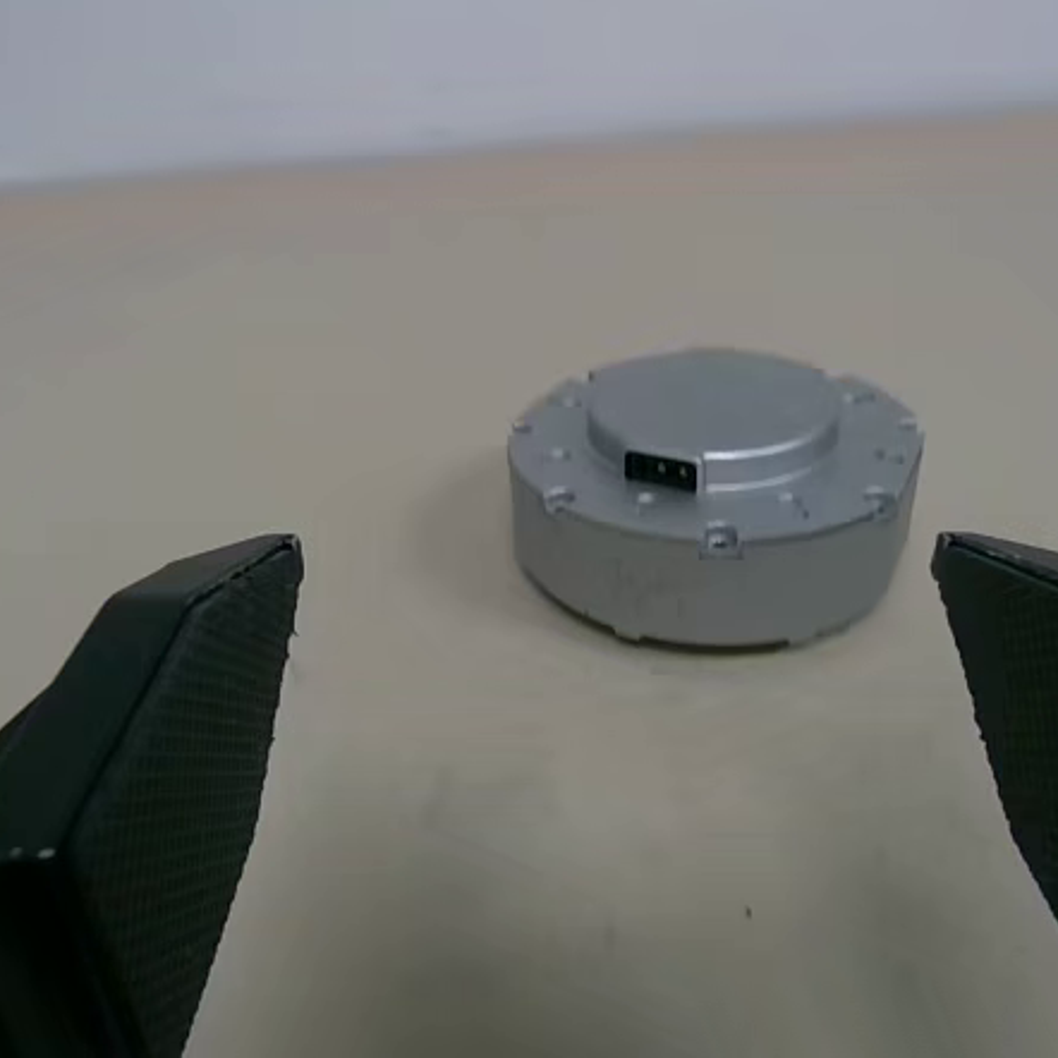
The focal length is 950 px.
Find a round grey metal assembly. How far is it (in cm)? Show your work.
Position in the image: (712, 496)
Endpoints: (513, 497), (913, 497)
Size in the image = 913 - 513 = 400 px
True size ~ 7.5 cm
Depth = focal length * true size / size in the image = 950 * 7.5 / 400 = 17.8 cm
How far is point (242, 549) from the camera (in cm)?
9.4
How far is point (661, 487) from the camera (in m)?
0.178
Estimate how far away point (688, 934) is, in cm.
12.5
